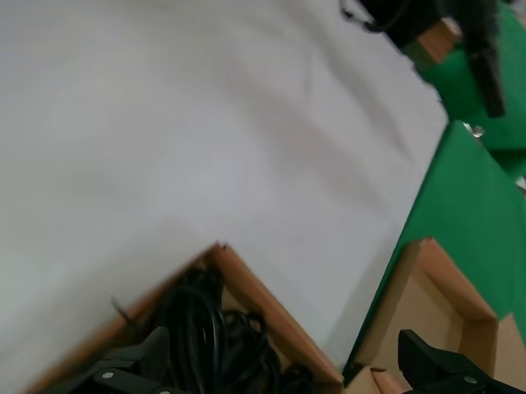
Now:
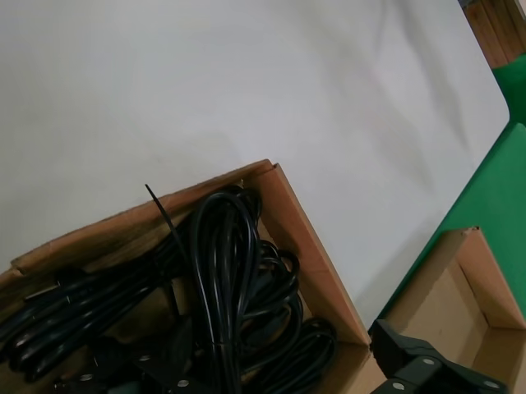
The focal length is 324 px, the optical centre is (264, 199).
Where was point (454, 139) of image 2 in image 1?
[398, 154]
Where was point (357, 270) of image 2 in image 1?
[327, 307]
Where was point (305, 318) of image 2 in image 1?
[284, 368]
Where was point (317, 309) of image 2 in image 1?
[292, 356]
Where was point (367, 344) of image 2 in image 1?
[341, 381]
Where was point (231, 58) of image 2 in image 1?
[172, 149]
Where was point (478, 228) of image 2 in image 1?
[431, 237]
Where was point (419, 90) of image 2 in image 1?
[355, 120]
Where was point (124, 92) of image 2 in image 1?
[81, 211]
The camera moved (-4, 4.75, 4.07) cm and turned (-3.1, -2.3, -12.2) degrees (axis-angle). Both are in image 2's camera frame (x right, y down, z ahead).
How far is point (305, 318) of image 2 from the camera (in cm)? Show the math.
Match in image 1: (284, 368)
Lens distortion: small
Corrected for the turn = (284, 368) rotated by (3.1, 2.3, 12.2) degrees = (263, 348)
Shift in x = 263 - 305 = -42 px
Pixels from centre = 263 - 264 = -1 px
Depth = (focal length * move right - pixels from centre * move ahead) / shift = (324 * (-4) - (-1) * 4.07) / (-42) = (-1296 - (-4.07)) / (-42) = -1291.93 / (-42) = 30.8 cm
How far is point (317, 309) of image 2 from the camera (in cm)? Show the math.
Match in image 1: (292, 356)
Lens distortion: small
Corrected for the turn = (292, 356) rotated by (3.1, 2.3, 12.2) degrees = (273, 339)
Shift in x = 273 - 317 = -44 px
Pixels from centre = 273 - 264 = 9 px
Depth = (focal length * move right - pixels from centre * move ahead) / shift = (324 * (-4) - 9 * 4.07) / (-44) = (-1296 - 36.63) / (-44) = -1332.63 / (-44) = 30.3 cm
